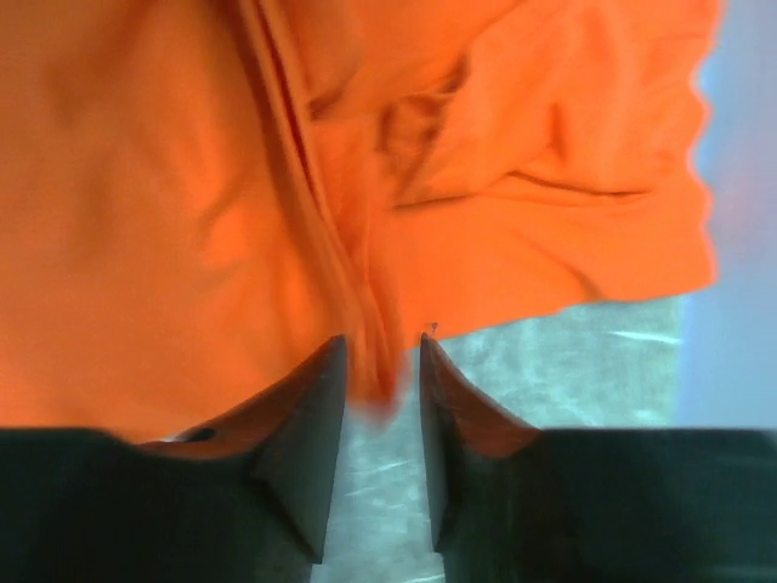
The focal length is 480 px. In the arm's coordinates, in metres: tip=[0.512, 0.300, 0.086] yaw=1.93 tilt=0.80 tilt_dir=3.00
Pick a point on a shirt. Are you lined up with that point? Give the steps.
Shirt: pixel (146, 182)
Going straight down, the gripper lands at: (327, 310)
Gap right in the image ≈ -0.063 m
Gap up in the image ≈ 0.051 m
Image right, in the arm's axes = (cos(yaw), sin(yaw)) = (cos(1.93), sin(1.93)) = (-0.352, 0.936)
Image up, in the arm's axes = (-sin(yaw), cos(yaw)) = (-0.936, -0.352)
Move = gap right × image right + gap up × image up = -0.063 × (-0.352, 0.936) + 0.051 × (-0.936, -0.352) = (-0.026, -0.077) m
New position = tip + move = (0.512, 0.300) + (-0.026, -0.077) = (0.486, 0.223) m
Distance to move = √((-0.026)² + (-0.077)²) = 0.081 m
Lined up (within 0.02 m)? 0.081 ≥ 0.02, so no
